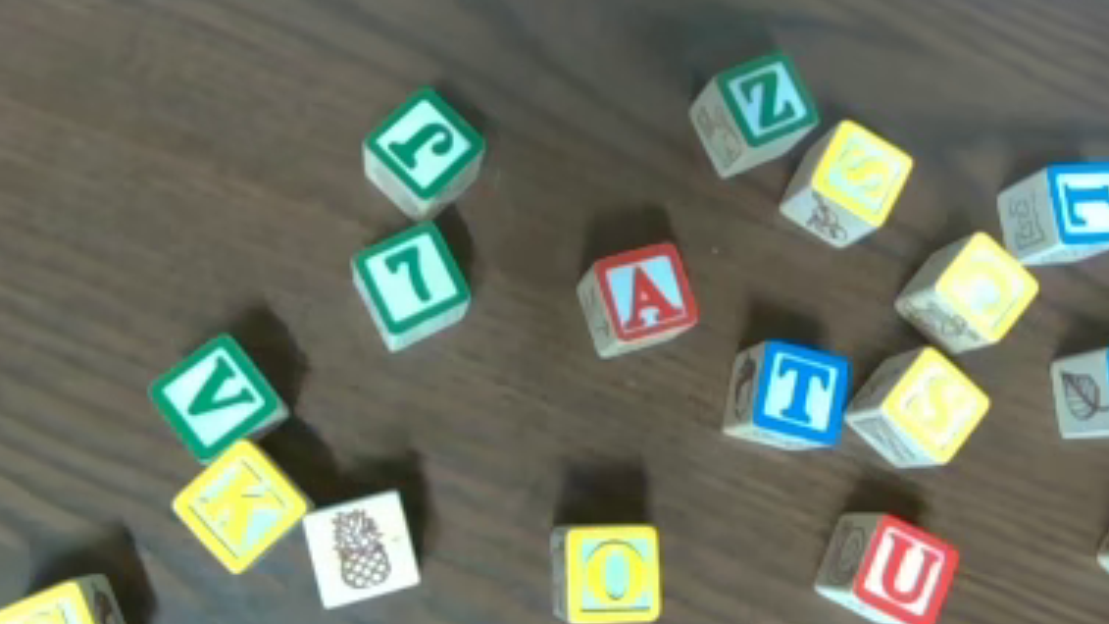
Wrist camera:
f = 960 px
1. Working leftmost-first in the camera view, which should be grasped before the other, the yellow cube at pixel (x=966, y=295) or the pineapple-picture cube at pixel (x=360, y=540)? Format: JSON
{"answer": "the pineapple-picture cube"}
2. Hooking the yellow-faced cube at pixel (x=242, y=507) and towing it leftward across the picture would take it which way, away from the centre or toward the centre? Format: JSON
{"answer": "away from the centre"}
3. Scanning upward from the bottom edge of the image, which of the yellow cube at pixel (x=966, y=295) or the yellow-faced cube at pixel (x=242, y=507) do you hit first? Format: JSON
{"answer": "the yellow-faced cube"}
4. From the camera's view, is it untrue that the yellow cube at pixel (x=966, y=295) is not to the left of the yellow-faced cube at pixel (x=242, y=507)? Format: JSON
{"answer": "no"}
